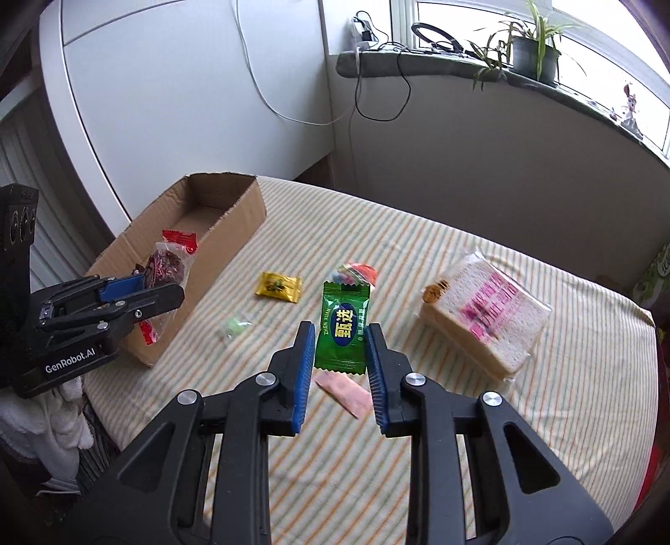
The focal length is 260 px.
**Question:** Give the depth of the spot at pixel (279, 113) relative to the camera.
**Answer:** 522 millimeters

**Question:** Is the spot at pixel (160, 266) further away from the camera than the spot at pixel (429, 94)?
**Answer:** nope

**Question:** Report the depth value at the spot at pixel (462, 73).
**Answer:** 408 millimeters

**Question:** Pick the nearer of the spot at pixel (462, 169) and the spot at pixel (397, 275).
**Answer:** the spot at pixel (397, 275)

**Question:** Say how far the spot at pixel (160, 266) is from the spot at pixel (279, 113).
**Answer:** 520 millimeters

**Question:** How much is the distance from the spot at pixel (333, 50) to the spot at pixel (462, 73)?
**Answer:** 364 millimeters

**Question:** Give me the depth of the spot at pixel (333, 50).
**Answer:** 539 millimeters

